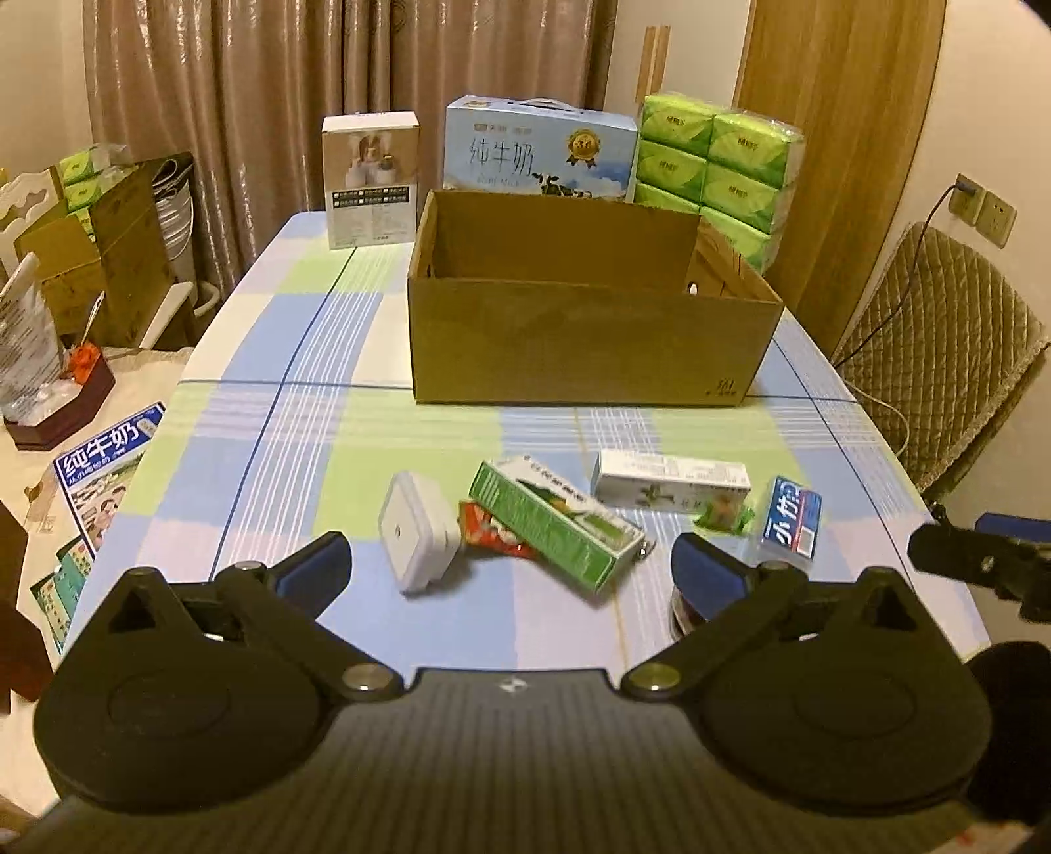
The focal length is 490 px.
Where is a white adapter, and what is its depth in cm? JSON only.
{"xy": [416, 533], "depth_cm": 28.0}
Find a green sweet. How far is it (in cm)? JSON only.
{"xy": [722, 513], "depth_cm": 35.0}
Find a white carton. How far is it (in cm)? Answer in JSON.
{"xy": [669, 483], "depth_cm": 35.5}
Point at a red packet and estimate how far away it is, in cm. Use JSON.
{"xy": [489, 529], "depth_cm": 32.8}
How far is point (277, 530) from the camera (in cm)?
33.0
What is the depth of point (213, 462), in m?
0.367
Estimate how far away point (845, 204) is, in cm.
78.2
